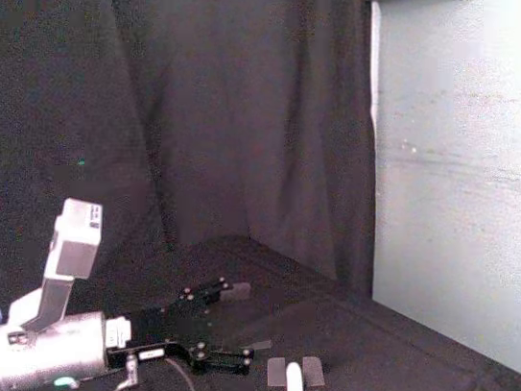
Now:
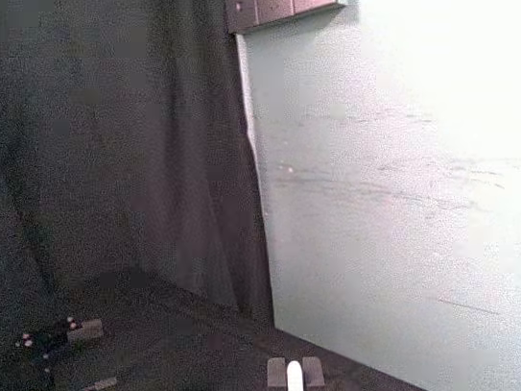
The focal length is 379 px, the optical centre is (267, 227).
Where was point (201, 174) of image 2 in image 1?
[318, 149]
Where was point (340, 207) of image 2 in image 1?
[467, 193]
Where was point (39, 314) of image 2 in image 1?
[165, 270]
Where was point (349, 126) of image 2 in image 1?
[493, 106]
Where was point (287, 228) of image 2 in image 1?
[400, 211]
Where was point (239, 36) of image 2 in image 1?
[375, 3]
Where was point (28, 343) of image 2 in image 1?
[190, 297]
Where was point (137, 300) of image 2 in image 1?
[253, 267]
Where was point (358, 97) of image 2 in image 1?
[510, 74]
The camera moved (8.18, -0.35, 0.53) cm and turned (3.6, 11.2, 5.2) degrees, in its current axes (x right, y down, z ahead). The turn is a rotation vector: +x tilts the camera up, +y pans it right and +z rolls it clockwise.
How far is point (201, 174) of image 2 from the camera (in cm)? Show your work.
Same point in image 1: (318, 149)
Lens distortion: small
Without the rotation = (318, 149) rotated by (-3.6, -11.2, -5.2) degrees = (237, 173)
Parallax in x = 237 - 201 = 36 px
Pixels from centre = 237 - 267 = -30 px
Depth = (focal length * move right - pixels from centre * move ahead) / parallax = (379 * 8.18 - (-30) * 0.53) / 36 = (3100.22 - (-15.9)) / 36 = 3116.12 / 36 = 86.6 cm
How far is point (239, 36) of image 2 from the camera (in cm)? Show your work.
Same point in image 1: (375, 3)
Lens distortion: small
Without the rotation = (375, 3) rotated by (-3.6, -11.2, -5.2) degrees = (278, 35)
Parallax in x = 278 - 239 = 39 px
Pixels from centre = 278 - 267 = 11 px
Depth = (focal length * move right - pixels from centre * move ahead) / parallax = (379 * 8.18 - 11 * 0.53) / 39 = (3100.22 - 5.83) / 39 = 3094.39 / 39 = 79.3 cm
